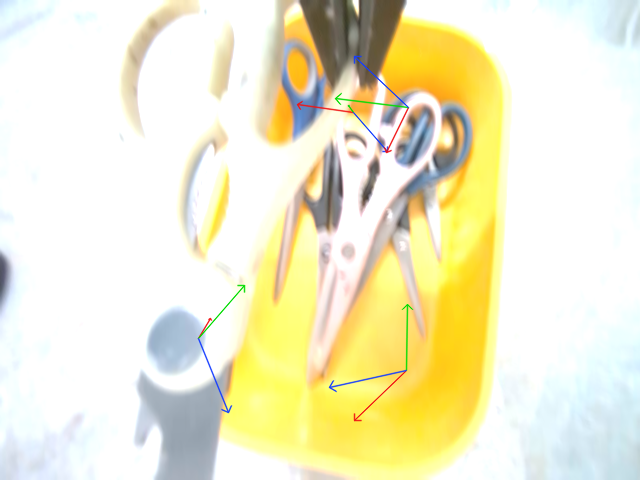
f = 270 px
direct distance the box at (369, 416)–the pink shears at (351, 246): 100 mm
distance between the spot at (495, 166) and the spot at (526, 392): 150 mm
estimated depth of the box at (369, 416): 169 mm
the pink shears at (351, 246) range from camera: 182 mm
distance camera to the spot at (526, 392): 177 mm
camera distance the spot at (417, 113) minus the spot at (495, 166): 43 mm
